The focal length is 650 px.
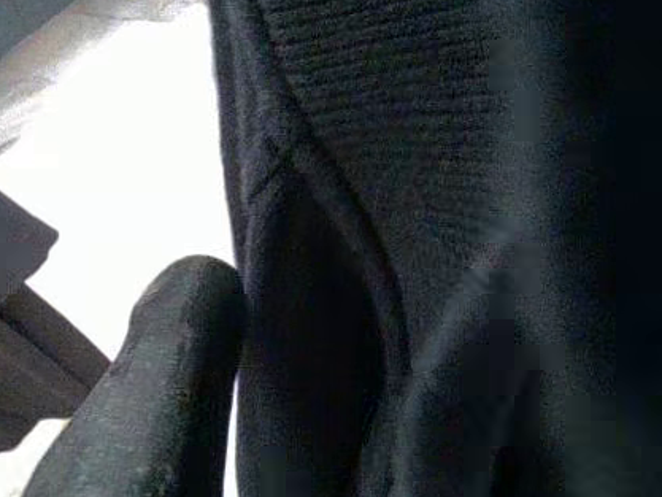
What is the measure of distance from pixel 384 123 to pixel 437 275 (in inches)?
0.68

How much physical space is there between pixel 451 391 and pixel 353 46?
0.037 m

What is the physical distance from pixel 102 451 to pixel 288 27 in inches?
1.79

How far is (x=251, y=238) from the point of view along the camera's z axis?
0.088m

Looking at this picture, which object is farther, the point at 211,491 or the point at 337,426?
the point at 337,426

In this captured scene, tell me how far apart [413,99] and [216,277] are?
1.71 inches

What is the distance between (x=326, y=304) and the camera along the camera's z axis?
0.094 m

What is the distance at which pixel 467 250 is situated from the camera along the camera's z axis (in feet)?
0.214

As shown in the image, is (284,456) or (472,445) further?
(284,456)

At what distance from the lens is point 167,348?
0.074 meters

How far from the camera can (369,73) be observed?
0.066m

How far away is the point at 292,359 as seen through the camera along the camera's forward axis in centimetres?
10.0

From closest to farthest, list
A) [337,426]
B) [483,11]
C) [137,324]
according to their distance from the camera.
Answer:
1. [483,11]
2. [137,324]
3. [337,426]

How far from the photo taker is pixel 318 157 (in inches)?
2.92

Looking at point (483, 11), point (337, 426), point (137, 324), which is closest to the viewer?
point (483, 11)

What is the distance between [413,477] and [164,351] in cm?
3.2

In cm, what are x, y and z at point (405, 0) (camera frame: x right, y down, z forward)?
(0.7, -2.3, 6.1)

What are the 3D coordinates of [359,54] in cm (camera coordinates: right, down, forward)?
(0.3, -1.9, 6.5)

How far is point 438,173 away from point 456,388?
0.023 meters

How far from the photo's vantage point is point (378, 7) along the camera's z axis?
0.062 m

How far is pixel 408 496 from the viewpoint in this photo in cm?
7.5

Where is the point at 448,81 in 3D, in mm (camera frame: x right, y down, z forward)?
(11, -16, 62)

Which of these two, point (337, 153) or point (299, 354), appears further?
point (299, 354)
